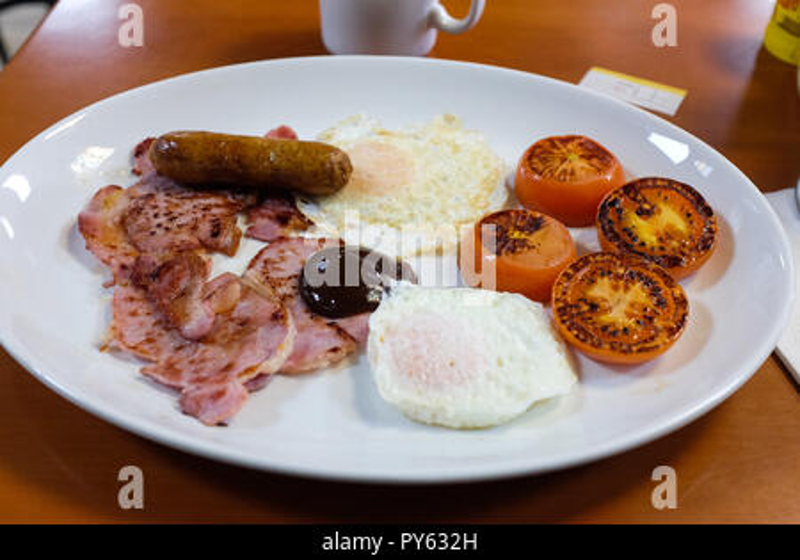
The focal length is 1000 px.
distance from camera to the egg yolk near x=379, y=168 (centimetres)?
Maybe 49.8 cm.
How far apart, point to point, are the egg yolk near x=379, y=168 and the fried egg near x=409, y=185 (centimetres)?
It's about 1.8 cm.
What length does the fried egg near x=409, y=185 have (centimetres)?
About 10.2 cm.
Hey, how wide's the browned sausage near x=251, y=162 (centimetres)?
I'd estimate 2.3 cm.
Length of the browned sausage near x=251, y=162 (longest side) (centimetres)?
About 9.5 cm, I think.
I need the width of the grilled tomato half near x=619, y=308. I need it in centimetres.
5.5 cm wide.
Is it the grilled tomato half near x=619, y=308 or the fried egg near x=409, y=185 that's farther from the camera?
My answer is the fried egg.
